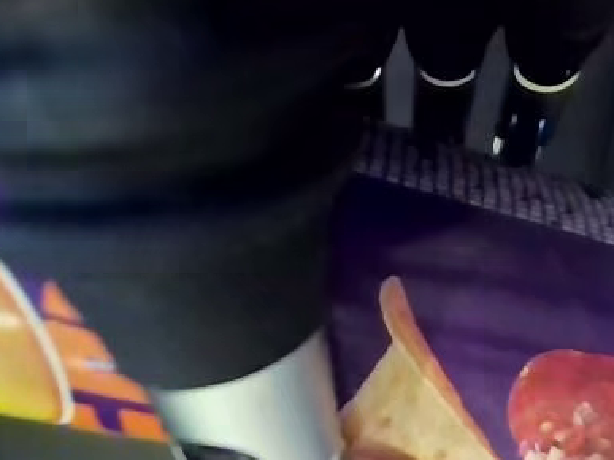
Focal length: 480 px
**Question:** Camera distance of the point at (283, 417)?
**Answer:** 6.8 centimeters.

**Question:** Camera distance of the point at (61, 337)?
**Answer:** 8.1 centimeters.

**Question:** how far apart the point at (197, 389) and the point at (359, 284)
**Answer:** 3.3 centimeters.

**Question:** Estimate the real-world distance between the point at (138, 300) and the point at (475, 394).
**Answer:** 6.0 centimeters.

